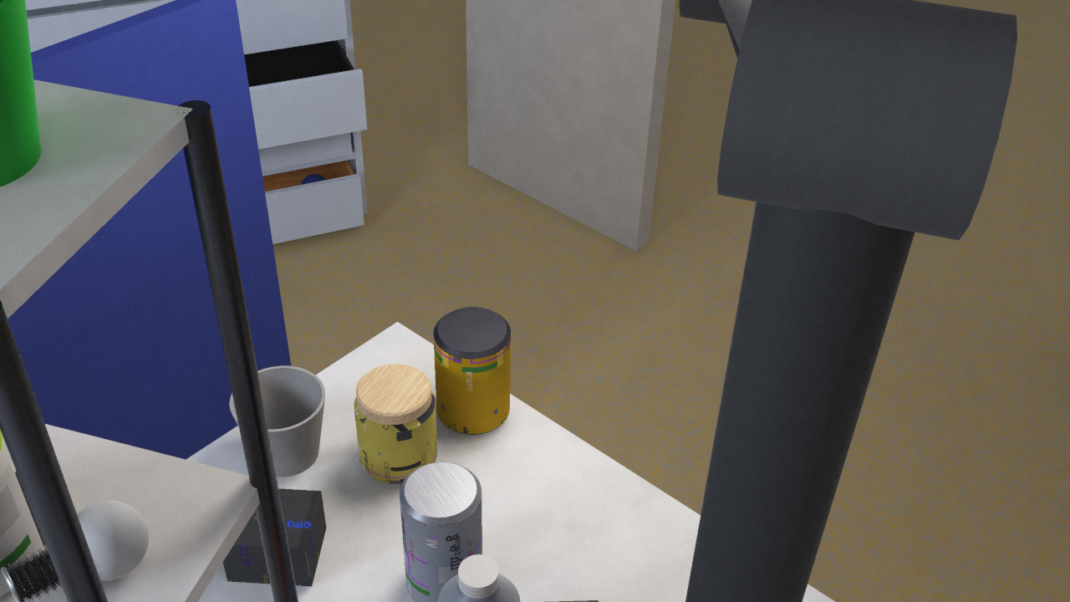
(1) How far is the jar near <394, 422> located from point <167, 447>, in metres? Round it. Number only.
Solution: 0.52
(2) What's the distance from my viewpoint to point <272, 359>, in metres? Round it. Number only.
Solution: 1.48
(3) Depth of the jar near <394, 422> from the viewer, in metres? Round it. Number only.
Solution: 1.01
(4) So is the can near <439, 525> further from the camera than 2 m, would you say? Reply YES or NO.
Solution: NO
